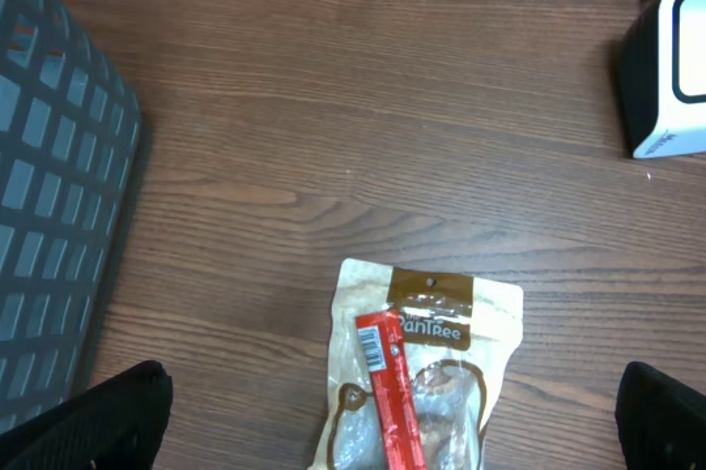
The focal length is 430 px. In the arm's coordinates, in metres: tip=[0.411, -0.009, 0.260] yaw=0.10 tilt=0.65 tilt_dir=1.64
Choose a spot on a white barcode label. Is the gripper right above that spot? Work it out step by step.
White barcode label: pixel (368, 333)
Spot straight below the gripper: (377, 340)
Offset right in the image ≈ -0.007 m
Offset up in the image ≈ 0.006 m
Image right, in the arm's axes = (cos(yaw), sin(yaw)) = (cos(0.10), sin(0.10)) = (0.995, 0.100)
Image up, in the arm's axes = (-sin(yaw), cos(yaw)) = (-0.100, 0.995)
Move = offset right × image right + offset up × image up = -0.007 × (0.995, 0.100) + 0.006 × (-0.100, 0.995) = (-0.008, 0.005) m
Goal = tip + move = (0.411, -0.009) + (-0.008, 0.005) = (0.403, -0.004) m
Distance to move = √((-0.008)² + 0.005²) = 0.009 m
Lined up (within 0.02 m)? 0.009 < 0.02, so yes
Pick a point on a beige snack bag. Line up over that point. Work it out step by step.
Beige snack bag: pixel (460, 311)
Spot straight below the gripper: (377, 340)
Offset right in the image ≈ 0.068 m
Offset up in the image ≈ 0.023 m
Image right, in the arm's axes = (cos(yaw), sin(yaw)) = (cos(0.10), sin(0.10)) = (0.995, 0.100)
Image up, in the arm's axes = (-sin(yaw), cos(yaw)) = (-0.100, 0.995)
Move = offset right × image right + offset up × image up = 0.068 × (0.995, 0.100) + 0.023 × (-0.100, 0.995) = (0.065, 0.030) m
Goal = tip + move = (0.411, -0.009) + (0.065, 0.030) = (0.476, 0.021) m
Distance to move = √(0.065² + 0.030²) = 0.072 m
Lined up before the move (within 0.02 m)? 0.072 ≥ 0.02, so no
